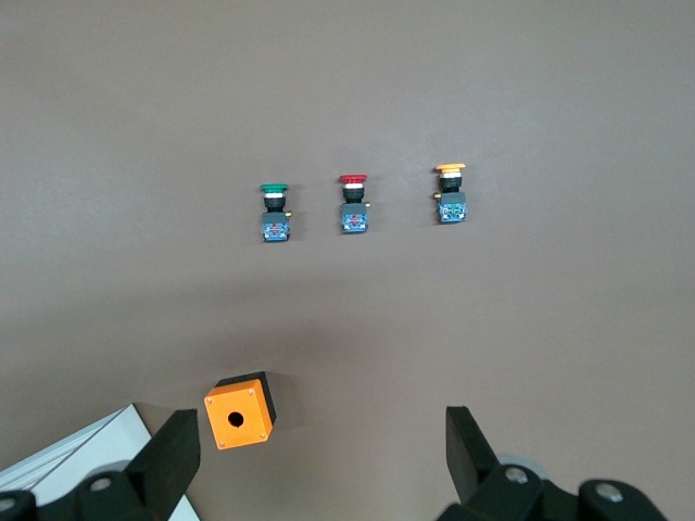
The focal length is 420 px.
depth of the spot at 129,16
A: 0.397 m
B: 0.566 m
B
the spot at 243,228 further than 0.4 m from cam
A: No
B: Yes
B
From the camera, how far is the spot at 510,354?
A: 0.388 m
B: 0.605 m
B
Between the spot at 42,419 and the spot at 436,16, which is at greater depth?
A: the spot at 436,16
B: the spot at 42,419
B
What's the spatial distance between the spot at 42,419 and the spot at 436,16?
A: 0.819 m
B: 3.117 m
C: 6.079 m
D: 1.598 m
A
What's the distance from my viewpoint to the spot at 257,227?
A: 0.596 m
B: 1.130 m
A
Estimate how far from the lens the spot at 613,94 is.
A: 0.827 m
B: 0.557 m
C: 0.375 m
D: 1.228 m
B
